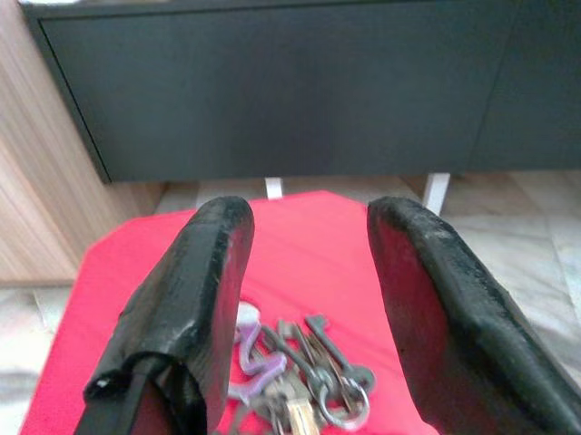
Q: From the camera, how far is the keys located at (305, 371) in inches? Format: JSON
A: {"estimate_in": 8.5}
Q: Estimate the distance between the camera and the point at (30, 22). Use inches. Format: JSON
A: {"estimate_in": 23.7}
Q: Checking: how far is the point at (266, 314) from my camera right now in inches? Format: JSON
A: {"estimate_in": 10.3}
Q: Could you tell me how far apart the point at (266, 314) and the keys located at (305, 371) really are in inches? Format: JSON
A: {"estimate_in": 2.2}
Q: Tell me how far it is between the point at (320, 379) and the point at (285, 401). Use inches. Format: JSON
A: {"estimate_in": 0.9}
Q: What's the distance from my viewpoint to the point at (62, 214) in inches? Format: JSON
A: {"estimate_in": 26.8}
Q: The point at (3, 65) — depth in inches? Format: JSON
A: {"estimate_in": 22.1}
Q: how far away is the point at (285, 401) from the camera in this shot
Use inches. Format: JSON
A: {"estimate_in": 7.9}
